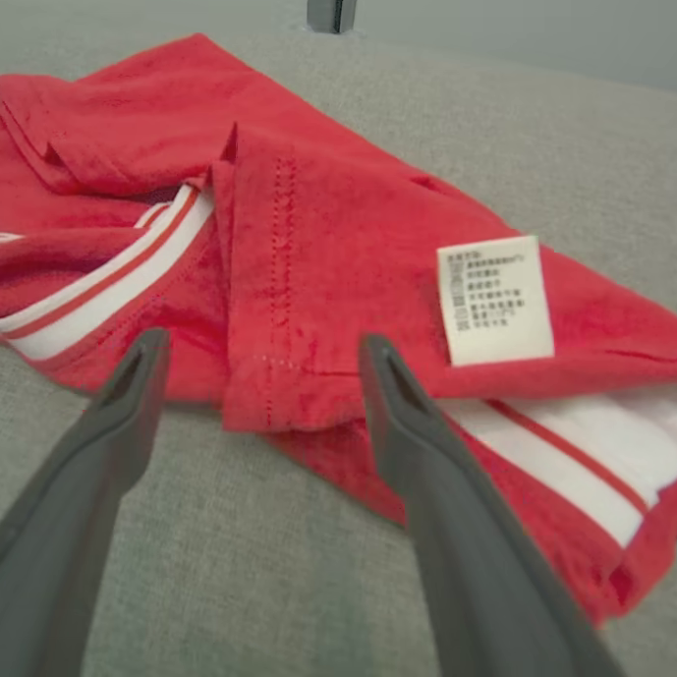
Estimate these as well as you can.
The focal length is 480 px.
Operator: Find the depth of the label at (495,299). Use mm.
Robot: 123 mm.
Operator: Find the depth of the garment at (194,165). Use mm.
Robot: 195 mm.
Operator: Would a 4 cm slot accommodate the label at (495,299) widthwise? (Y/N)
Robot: Y.
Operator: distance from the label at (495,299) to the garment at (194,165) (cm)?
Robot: 12.7 cm.
